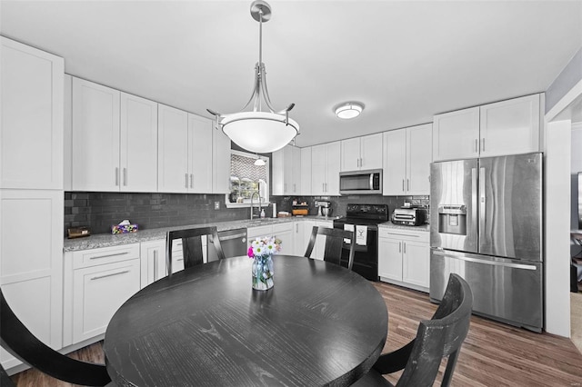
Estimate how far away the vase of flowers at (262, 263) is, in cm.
136.0
